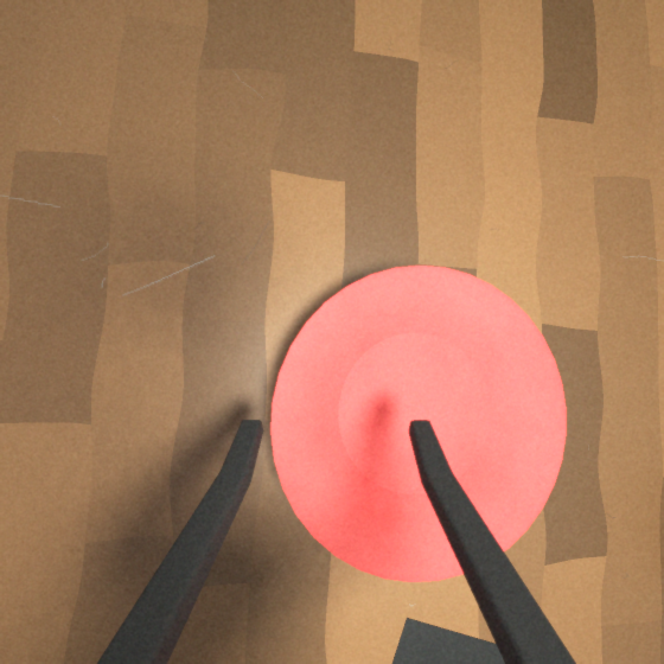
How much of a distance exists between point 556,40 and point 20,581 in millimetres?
449

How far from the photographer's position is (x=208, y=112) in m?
0.164

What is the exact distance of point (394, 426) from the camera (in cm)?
16.4

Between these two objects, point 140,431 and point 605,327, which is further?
point 605,327

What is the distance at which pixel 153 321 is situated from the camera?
0.505 ft

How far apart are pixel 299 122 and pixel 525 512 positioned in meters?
0.256

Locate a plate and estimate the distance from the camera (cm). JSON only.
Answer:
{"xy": [398, 377], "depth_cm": 16.6}

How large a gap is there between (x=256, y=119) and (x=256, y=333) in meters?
0.125

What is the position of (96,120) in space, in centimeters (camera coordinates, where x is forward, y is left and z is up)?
(15.6, 12.7, 11.5)

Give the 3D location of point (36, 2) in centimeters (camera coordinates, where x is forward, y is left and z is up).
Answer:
(15.5, 15.9, 17.7)

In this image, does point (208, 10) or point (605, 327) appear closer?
point (208, 10)

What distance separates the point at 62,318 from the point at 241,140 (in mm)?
136

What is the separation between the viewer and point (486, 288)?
0.160 metres

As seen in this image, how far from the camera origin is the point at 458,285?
0.524 ft

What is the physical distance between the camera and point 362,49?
17.9 centimetres

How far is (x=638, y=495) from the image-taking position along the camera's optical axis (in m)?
0.188

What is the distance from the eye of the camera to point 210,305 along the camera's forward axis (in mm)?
158

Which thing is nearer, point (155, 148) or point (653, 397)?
point (155, 148)
